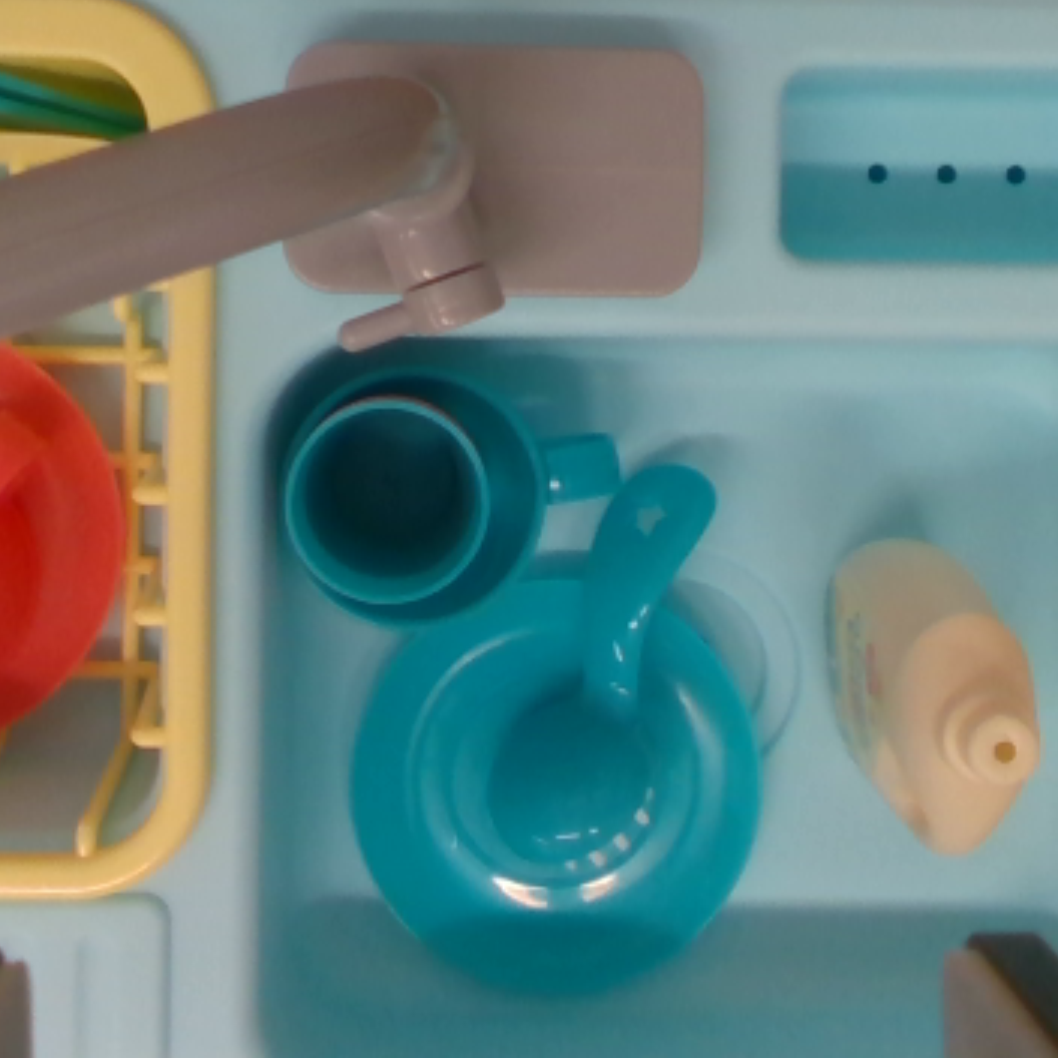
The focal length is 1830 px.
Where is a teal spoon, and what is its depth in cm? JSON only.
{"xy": [608, 638], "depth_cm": 42.1}
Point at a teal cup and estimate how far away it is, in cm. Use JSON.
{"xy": [392, 494], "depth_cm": 42.0}
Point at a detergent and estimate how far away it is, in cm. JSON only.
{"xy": [927, 692], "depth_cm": 36.2}
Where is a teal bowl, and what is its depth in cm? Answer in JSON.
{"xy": [554, 804], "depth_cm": 41.4}
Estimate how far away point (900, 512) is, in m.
0.446
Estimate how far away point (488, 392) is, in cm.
39.8
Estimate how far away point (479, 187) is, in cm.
35.8
